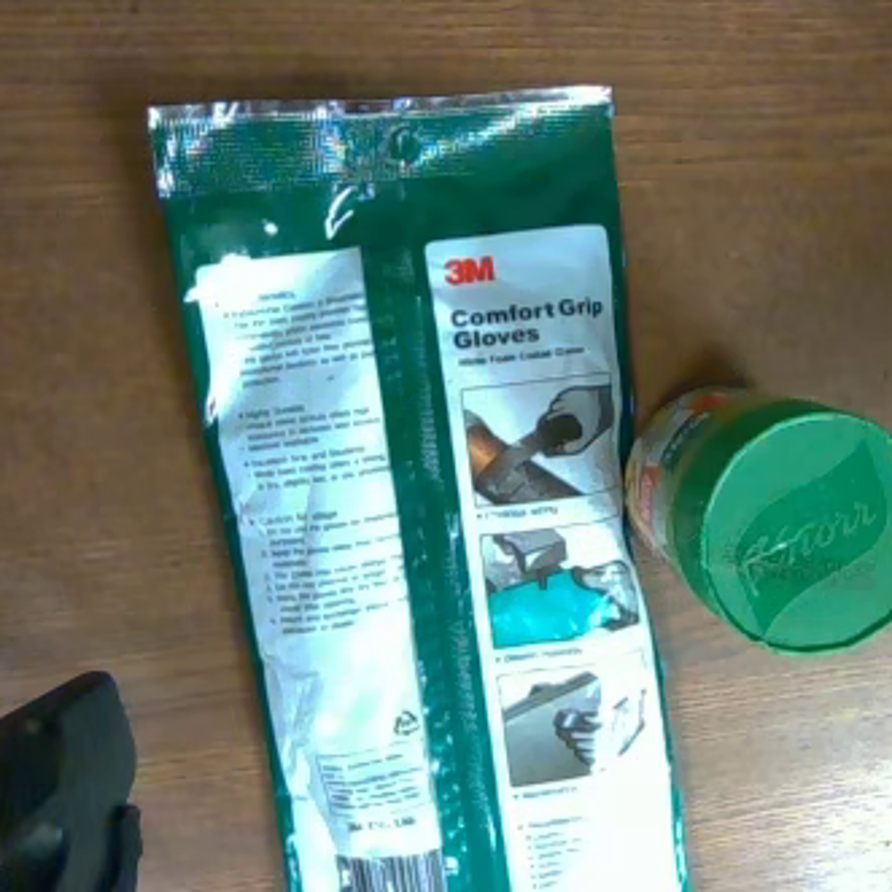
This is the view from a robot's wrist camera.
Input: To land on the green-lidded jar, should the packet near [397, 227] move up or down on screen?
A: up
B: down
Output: B
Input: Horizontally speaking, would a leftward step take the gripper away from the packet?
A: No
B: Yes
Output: A
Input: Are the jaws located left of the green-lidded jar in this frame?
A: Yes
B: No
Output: A
